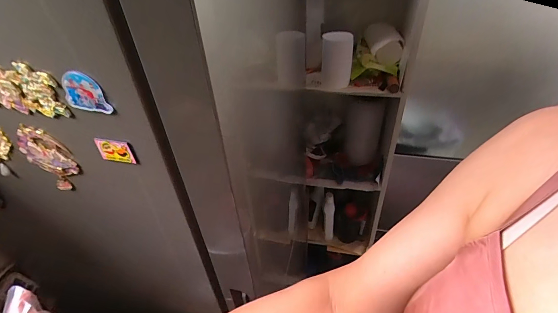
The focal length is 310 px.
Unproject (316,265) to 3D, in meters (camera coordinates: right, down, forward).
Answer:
(0.191, 0.556, 1.586)

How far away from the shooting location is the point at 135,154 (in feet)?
1.152

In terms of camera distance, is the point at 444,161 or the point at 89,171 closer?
the point at 89,171

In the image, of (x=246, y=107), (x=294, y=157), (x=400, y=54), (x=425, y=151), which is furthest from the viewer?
(x=425, y=151)

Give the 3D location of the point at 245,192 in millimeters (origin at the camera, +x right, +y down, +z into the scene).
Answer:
(-137, 150, 1287)

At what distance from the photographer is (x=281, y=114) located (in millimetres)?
1148

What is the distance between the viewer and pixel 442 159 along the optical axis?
1519 mm

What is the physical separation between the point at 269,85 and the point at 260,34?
6.43 inches

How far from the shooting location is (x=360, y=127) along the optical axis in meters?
1.169

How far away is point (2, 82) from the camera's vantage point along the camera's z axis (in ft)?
1.052

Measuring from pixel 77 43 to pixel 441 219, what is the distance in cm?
35.2

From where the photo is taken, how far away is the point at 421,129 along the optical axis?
1.485 m

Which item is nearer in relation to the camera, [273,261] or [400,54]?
[400,54]

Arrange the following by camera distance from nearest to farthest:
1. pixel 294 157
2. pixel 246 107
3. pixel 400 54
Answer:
pixel 400 54 → pixel 246 107 → pixel 294 157

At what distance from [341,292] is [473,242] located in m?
0.160

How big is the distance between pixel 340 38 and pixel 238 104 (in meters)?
0.396

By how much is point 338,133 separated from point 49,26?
1028mm

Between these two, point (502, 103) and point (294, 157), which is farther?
point (502, 103)

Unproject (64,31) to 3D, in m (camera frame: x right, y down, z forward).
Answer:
(-0.184, -0.107, 0.267)

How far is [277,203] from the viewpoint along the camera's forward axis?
4.455 ft

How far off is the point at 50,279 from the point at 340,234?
3.494 feet

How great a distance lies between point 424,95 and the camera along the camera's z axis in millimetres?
1404

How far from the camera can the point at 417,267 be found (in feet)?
0.907
